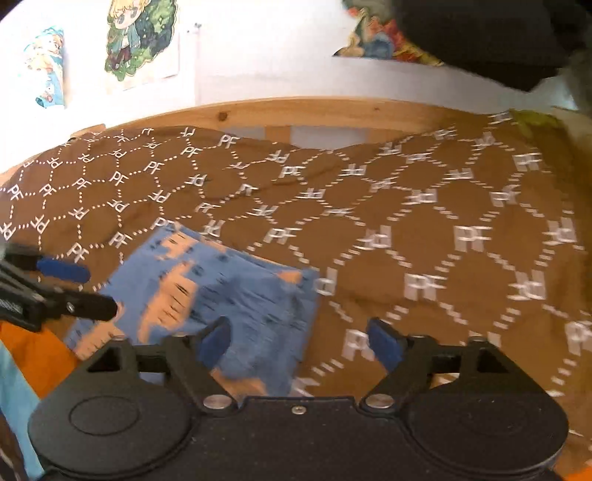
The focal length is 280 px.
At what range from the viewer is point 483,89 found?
1.271 feet

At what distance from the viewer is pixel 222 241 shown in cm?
31.1

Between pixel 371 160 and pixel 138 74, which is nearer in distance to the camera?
pixel 371 160

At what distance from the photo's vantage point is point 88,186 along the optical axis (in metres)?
0.36

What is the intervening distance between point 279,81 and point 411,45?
0.27 m

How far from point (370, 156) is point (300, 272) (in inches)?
9.72

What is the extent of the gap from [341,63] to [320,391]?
0.53 m

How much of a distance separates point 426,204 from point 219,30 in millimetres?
542

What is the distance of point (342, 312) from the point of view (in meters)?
0.24

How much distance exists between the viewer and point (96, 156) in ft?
1.32

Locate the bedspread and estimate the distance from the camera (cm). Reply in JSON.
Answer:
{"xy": [444, 241], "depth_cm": 23.4}

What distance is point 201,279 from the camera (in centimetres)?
24.4

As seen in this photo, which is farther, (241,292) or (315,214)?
(315,214)

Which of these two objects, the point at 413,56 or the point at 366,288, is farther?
the point at 413,56

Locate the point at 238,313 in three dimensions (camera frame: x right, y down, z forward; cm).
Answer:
(-5.3, 4.9, 23.2)

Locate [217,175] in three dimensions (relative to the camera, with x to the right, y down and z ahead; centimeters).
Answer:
(-13.7, -13.3, 42.8)

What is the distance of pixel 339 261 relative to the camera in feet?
0.86

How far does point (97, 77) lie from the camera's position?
19.32 inches
